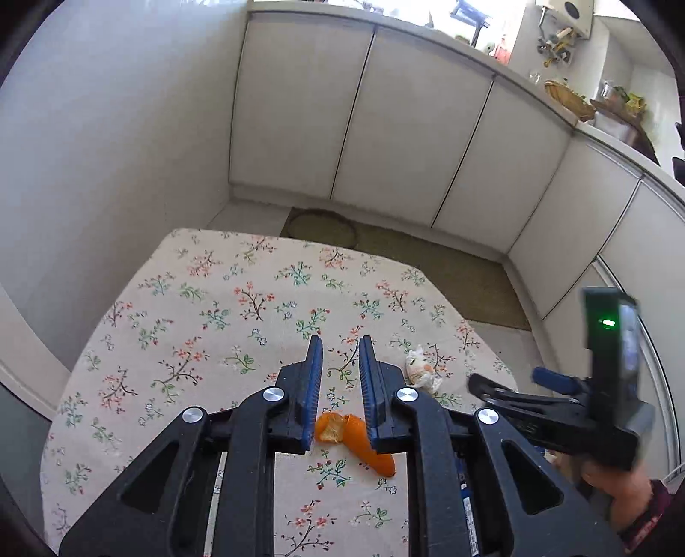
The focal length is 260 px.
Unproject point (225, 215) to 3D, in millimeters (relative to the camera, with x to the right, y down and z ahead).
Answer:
(-431, -238, 891)

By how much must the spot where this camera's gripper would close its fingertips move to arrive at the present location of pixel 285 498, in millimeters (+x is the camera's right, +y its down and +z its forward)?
(-52, 167, 47)

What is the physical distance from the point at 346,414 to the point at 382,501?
0.104 metres

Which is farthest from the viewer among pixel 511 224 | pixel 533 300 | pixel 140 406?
pixel 511 224

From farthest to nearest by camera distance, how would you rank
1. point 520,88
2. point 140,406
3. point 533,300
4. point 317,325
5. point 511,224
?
point 511,224, point 533,300, point 520,88, point 317,325, point 140,406

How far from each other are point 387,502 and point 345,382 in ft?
0.479

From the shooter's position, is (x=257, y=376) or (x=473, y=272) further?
(x=473, y=272)

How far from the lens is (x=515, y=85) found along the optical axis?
54.2 cm

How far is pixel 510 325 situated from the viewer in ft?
2.667

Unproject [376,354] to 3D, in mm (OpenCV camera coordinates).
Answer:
(42, 91, 314)

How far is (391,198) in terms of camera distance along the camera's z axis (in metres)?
0.909

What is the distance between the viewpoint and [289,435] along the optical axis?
61 millimetres

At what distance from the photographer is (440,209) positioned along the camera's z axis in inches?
36.22

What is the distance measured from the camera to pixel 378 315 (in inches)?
14.02

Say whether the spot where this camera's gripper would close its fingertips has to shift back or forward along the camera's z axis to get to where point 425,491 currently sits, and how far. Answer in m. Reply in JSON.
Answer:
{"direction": "back", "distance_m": 0.091}

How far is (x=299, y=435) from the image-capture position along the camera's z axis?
6.1 centimetres

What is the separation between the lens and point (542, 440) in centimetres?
10.1

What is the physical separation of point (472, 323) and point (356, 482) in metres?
0.711

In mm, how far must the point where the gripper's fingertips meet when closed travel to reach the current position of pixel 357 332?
203

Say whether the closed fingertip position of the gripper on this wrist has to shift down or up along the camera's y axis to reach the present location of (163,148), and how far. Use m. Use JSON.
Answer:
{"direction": "up", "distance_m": 0.335}

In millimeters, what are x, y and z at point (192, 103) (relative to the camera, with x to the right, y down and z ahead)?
(-382, -451, 480)

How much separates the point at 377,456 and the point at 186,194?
749 mm

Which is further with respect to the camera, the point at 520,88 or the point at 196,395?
the point at 520,88

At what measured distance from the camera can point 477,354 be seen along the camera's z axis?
0.366m

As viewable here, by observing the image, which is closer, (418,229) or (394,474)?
(394,474)

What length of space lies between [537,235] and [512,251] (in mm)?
166

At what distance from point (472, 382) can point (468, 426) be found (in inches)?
6.23
